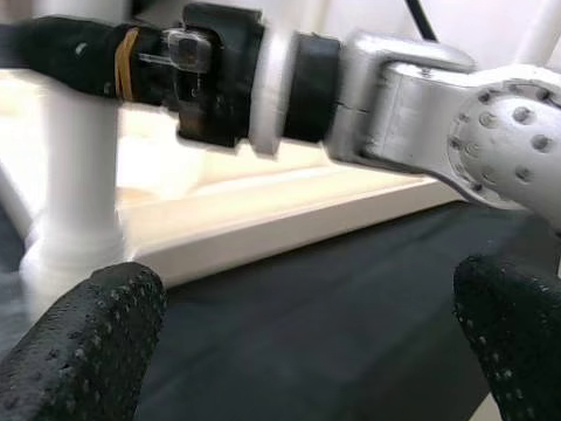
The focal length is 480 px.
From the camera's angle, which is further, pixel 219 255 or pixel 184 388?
pixel 219 255

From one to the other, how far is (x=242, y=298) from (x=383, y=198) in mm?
185

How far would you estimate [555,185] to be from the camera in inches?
6.83

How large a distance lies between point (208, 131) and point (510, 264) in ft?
0.493

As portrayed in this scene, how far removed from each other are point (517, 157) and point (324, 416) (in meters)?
0.154

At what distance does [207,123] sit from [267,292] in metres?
0.142

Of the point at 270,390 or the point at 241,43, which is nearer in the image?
the point at 241,43

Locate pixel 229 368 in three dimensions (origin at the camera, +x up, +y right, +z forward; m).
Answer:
(-0.085, -0.027, 0.250)

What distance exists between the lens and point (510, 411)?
78 mm

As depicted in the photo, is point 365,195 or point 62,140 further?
point 365,195

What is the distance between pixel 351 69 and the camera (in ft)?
0.641

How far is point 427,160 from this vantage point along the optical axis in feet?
0.654

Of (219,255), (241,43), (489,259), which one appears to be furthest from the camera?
(219,255)

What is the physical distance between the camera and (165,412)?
0.715ft

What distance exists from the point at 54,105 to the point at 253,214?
0.536ft

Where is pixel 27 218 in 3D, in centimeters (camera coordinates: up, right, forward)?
(-0.5, -16.1, 29.8)

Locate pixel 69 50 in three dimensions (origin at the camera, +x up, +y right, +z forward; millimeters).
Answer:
(64, -85, 192)

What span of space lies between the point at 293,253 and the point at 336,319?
0.074m

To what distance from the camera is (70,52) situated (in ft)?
0.630

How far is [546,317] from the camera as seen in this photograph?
7.5cm

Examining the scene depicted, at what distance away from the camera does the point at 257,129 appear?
20.7cm

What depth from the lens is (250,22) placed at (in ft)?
0.637

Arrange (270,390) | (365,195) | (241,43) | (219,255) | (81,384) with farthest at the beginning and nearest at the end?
(365,195) > (219,255) > (270,390) > (241,43) > (81,384)
